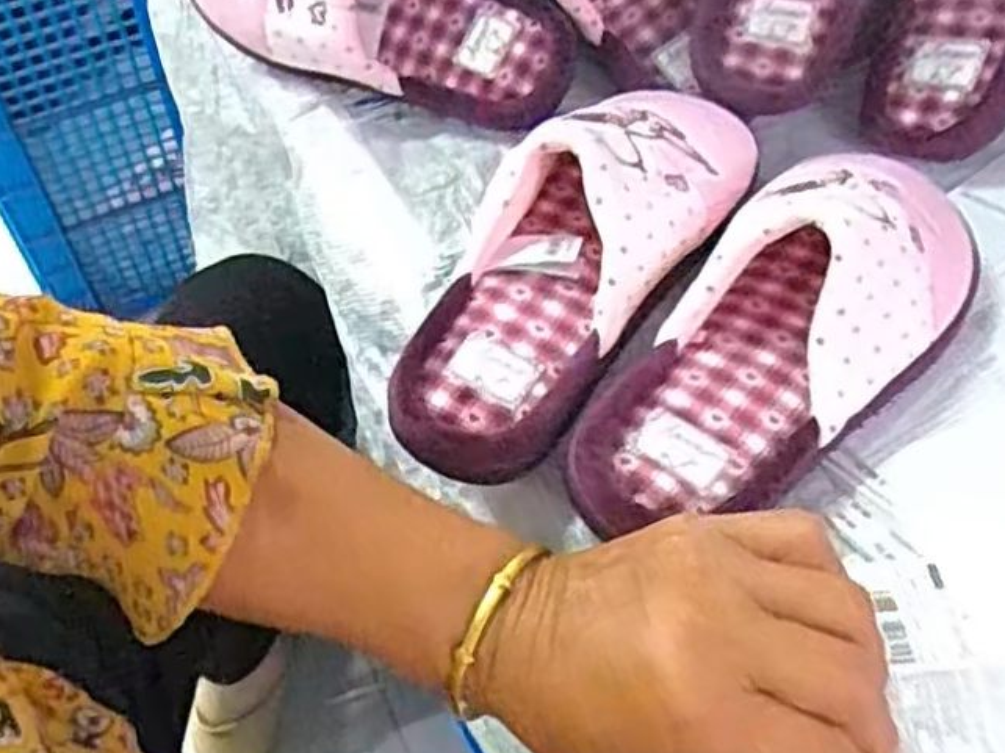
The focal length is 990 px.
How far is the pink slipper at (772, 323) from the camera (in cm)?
40.3
